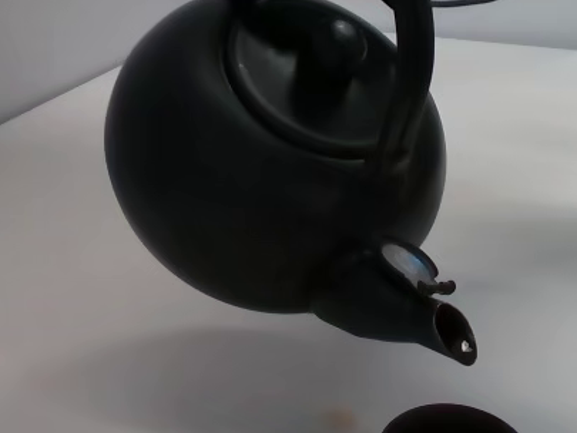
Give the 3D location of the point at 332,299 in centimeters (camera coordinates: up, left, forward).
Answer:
(-2.6, -1.4, 27.6)

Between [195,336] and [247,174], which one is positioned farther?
[195,336]

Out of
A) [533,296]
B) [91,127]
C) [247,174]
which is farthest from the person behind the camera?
[91,127]

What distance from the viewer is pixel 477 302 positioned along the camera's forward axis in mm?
423

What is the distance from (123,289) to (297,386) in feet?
0.39

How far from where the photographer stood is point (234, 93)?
0.904 ft

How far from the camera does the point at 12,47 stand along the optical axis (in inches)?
25.53

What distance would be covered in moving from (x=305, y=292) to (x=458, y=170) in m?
0.31

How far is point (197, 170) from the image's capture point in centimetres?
27.4

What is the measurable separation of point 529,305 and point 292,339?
0.12 metres

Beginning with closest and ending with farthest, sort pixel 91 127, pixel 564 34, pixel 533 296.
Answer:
pixel 533 296 → pixel 91 127 → pixel 564 34

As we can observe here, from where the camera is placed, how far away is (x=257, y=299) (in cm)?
28.7

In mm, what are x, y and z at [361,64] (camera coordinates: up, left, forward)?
(51, -24, 286)

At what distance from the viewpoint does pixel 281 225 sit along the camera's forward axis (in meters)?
0.27

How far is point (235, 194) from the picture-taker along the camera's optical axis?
27.1 cm

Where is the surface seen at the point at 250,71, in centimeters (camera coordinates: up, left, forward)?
(4.6, 1.2, 27.6)

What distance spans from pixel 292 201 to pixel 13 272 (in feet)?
0.79

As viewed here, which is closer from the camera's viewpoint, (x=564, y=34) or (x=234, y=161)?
(x=234, y=161)

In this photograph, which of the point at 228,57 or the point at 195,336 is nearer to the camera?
the point at 228,57

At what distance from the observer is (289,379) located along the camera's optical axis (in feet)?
1.22

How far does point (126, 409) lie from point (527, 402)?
0.536ft

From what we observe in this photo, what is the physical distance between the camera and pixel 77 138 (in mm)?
627

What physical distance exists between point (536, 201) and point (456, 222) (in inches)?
2.36
